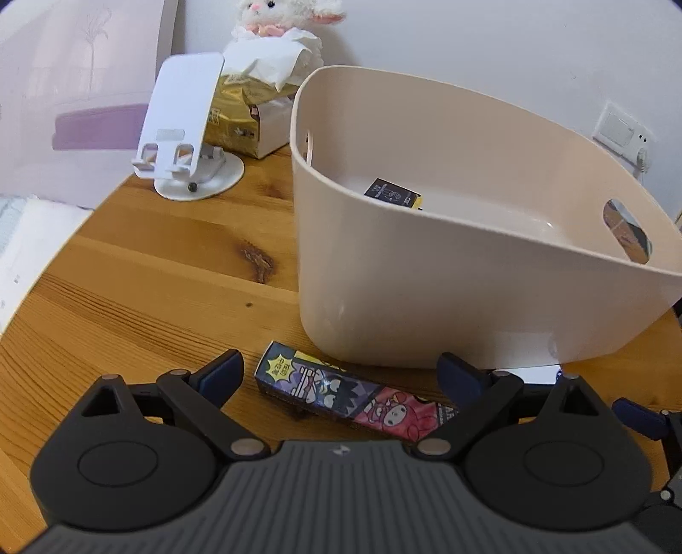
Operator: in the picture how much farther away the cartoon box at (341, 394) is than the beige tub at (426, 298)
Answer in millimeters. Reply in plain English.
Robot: My estimate is 30 mm.
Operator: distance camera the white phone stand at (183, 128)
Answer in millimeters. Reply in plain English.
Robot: The white phone stand at (183, 128) sits about 215 mm away.
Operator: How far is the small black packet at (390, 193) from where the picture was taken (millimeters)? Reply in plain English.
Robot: Around 235 mm.
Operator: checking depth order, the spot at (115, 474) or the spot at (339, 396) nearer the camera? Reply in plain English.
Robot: The nearer one is the spot at (115, 474).
